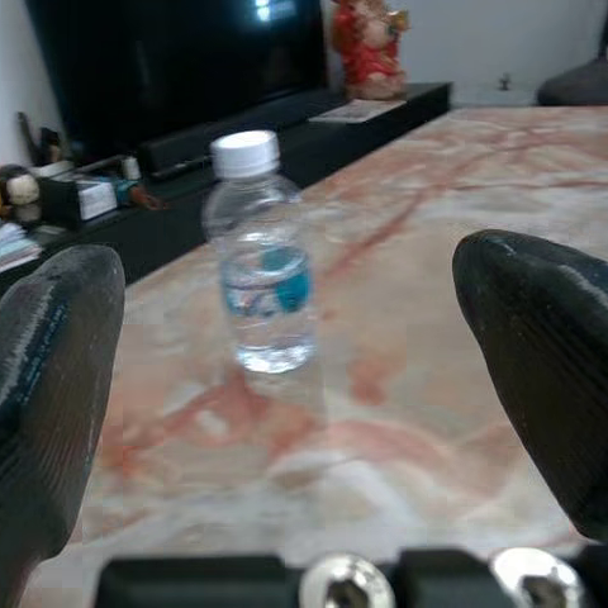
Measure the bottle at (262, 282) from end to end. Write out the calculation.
Actual size: about 13.5 cm
Endpoints: (241, 134), (275, 372)
Size in pixels = sqrt((275 - 241)^2 + (372 - 134)^2) = 240 px
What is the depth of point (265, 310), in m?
0.280
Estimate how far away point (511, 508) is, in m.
0.205
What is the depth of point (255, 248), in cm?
26.9
